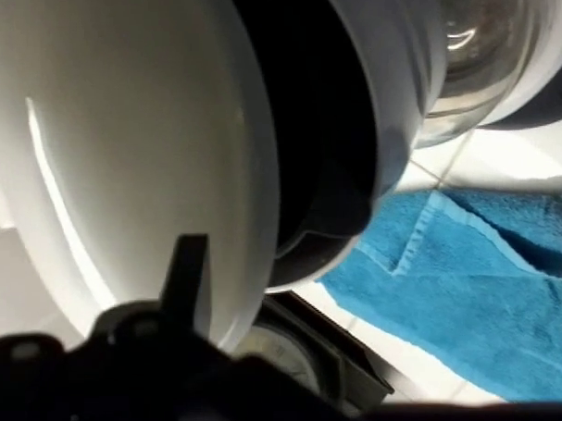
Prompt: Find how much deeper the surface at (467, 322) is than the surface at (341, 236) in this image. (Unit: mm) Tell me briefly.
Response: By about 354mm.

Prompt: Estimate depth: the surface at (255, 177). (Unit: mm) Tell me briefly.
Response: Around 177mm.

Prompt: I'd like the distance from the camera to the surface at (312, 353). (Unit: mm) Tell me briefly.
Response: Somewhere near 650mm.

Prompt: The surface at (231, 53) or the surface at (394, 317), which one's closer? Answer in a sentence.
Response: I'd say the surface at (231, 53).

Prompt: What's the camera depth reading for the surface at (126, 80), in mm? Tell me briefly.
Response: Maybe 184mm.

